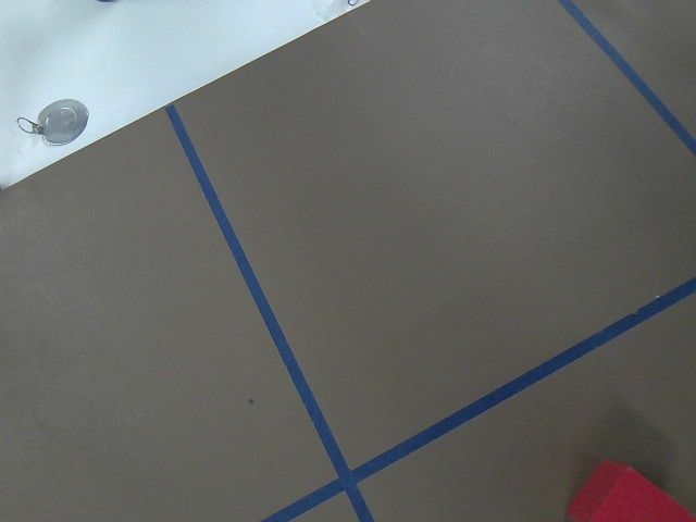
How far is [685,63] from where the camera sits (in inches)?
18.60

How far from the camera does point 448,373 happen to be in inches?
16.36

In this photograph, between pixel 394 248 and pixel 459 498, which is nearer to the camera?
pixel 459 498

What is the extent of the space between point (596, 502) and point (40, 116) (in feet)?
2.256

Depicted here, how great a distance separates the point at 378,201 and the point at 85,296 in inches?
11.30

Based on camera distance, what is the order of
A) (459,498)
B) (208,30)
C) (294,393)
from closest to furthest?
(459,498) → (294,393) → (208,30)

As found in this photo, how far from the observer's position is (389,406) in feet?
1.355

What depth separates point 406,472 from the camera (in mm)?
397

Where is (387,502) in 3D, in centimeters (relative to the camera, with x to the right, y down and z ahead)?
(3.1, 18.7, 39.2)

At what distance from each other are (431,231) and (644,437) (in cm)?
23.3

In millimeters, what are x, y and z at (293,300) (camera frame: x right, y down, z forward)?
(-49, 33, 447)

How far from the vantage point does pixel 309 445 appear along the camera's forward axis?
0.411 m

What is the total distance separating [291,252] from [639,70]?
370 millimetres

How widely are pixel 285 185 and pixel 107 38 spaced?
34.7 centimetres

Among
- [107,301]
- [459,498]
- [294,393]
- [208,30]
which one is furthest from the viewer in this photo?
[208,30]

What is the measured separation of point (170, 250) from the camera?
18.67 inches

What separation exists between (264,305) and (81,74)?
1.319 ft

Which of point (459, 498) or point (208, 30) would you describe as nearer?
point (459, 498)

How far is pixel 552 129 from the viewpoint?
0.468 meters

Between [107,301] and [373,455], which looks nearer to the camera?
[373,455]

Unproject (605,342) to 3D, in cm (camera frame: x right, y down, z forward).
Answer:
(20.8, 6.4, 40.9)

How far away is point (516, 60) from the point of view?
49.3 centimetres

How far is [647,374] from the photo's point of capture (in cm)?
39.9
